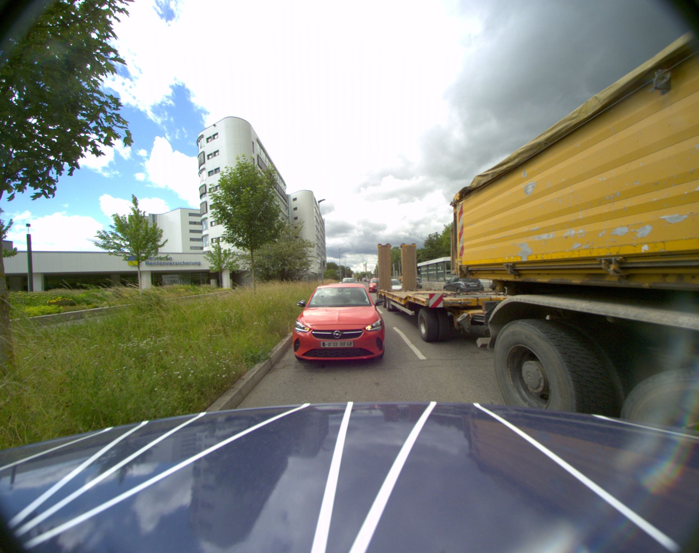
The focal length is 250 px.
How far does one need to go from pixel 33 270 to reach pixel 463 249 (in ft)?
146

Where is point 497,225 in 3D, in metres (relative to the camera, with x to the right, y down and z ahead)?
(1.52, -0.55, 2.55)

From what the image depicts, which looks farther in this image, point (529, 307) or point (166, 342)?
point (166, 342)

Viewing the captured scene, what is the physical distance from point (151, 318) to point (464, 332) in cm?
734

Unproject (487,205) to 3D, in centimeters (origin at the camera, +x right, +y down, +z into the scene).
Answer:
(153, -83, 274)

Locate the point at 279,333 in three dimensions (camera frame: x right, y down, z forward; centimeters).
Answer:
(-174, 132, 599)

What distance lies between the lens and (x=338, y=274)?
5678 centimetres

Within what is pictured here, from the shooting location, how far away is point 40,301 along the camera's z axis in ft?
40.1

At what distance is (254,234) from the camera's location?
1055 centimetres

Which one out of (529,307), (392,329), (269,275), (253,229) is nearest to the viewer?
(529,307)

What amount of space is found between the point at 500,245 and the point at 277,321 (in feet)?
19.3

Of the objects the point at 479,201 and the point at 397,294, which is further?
the point at 397,294

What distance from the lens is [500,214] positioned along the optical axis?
2483 mm

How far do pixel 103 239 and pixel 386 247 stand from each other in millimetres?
17044

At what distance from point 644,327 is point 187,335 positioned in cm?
667

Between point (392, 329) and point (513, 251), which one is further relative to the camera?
point (392, 329)

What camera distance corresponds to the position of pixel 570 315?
7.39 feet

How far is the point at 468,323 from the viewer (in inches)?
192

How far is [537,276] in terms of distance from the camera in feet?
6.47

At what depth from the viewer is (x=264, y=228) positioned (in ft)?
37.5

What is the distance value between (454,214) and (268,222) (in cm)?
918

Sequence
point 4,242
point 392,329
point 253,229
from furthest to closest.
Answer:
point 4,242 → point 253,229 → point 392,329

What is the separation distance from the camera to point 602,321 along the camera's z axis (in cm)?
193
